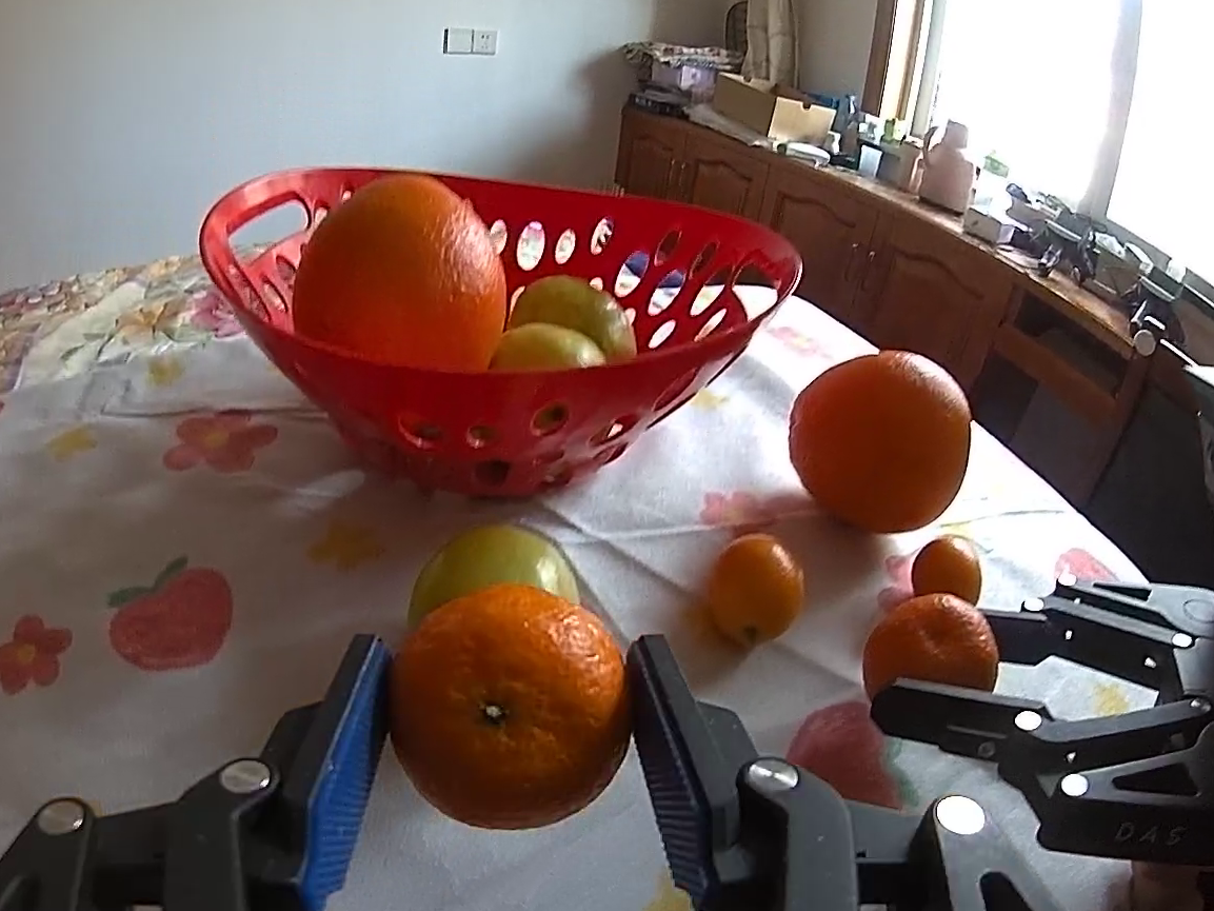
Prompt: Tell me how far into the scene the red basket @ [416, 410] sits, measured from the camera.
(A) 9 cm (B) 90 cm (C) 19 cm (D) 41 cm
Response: (C) 19 cm

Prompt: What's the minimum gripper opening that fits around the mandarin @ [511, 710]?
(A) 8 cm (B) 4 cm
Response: (B) 4 cm

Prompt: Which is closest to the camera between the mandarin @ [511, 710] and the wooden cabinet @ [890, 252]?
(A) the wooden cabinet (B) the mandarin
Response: (B) the mandarin

